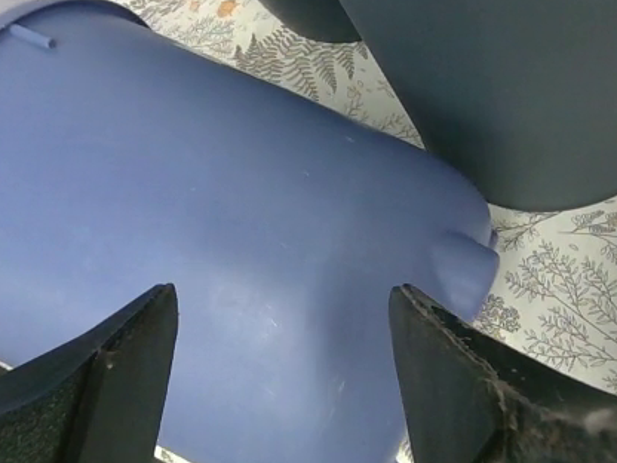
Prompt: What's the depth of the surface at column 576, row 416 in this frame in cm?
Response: 6.5 centimeters

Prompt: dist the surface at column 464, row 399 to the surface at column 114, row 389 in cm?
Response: 5.7 centimeters

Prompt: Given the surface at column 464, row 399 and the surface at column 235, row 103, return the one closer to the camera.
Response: The surface at column 464, row 399

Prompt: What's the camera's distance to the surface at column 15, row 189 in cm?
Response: 26.3 centimeters

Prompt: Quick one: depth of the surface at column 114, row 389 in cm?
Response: 9.7 centimeters

